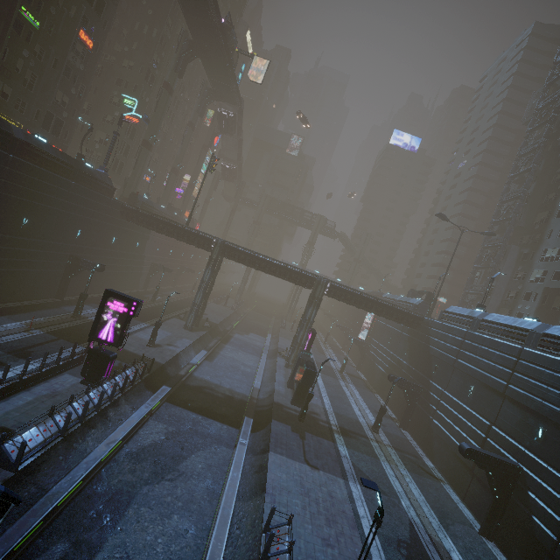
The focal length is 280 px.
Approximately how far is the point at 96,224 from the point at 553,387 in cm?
4168

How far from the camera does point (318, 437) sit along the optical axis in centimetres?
2147

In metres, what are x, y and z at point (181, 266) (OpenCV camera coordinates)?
(-20.76, -2.86, 59.06)

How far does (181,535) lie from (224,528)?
180 centimetres

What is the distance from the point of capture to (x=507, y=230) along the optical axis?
4234cm

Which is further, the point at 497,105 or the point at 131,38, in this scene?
the point at 497,105

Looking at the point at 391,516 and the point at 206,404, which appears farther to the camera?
the point at 206,404

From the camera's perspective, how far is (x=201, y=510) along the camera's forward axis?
13320mm

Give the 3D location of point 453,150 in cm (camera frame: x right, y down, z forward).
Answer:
(4831, -3614, 7788)

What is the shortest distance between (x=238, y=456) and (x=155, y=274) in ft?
123

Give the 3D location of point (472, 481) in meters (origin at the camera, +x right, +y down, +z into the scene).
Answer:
(13.78, 14.47, 20.09)

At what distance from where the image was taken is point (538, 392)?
17672 mm

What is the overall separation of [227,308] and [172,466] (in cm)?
4371

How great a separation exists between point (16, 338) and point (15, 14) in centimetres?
2919

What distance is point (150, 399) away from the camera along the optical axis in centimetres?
1906

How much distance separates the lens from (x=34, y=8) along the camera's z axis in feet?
88.2

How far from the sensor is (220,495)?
14.3 m

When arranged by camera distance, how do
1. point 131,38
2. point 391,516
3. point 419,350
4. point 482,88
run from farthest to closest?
point 482,88 → point 131,38 → point 419,350 → point 391,516

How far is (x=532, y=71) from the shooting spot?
61.6m

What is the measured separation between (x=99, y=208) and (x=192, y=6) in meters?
28.3

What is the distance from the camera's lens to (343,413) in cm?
2767

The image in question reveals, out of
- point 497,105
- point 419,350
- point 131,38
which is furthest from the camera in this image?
point 497,105

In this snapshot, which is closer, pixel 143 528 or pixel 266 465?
pixel 143 528
